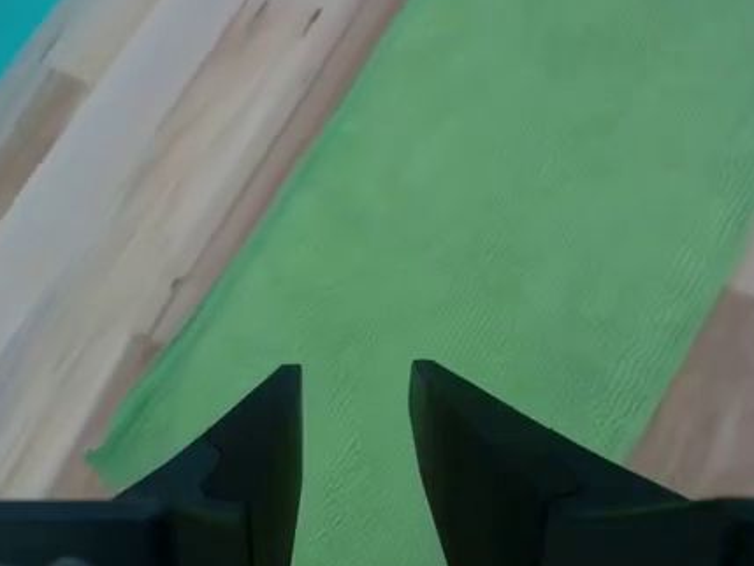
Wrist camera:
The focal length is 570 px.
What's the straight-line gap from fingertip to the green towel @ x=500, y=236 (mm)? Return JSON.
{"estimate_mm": 124}

